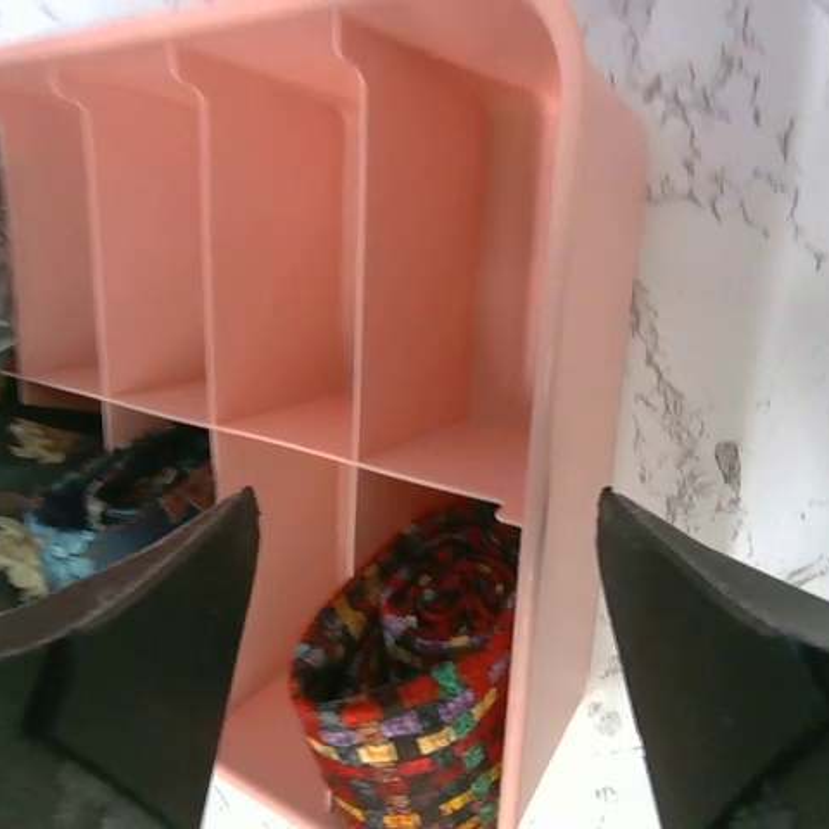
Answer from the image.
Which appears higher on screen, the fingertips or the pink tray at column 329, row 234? the pink tray at column 329, row 234
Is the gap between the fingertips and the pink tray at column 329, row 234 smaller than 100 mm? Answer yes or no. no
